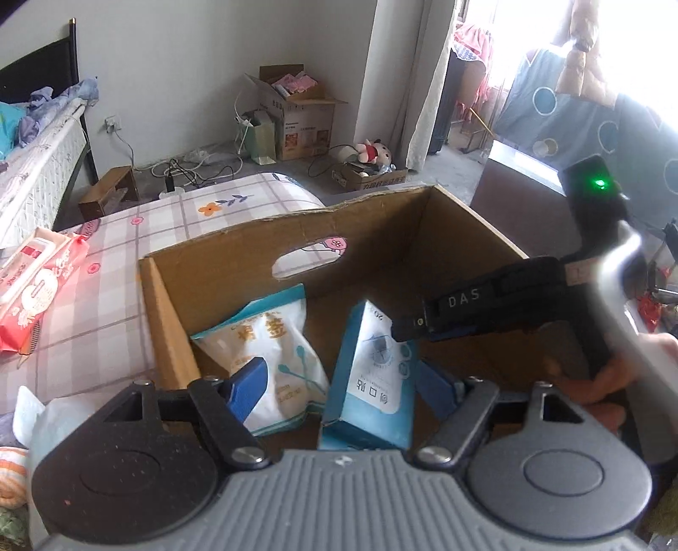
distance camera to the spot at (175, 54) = 43 inches
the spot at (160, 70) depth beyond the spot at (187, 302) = 35 inches
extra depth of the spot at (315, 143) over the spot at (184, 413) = 59 inches
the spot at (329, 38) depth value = 50 inches
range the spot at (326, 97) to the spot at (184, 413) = 67 inches
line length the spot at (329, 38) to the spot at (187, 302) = 66 inches
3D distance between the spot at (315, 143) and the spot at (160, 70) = 38 inches
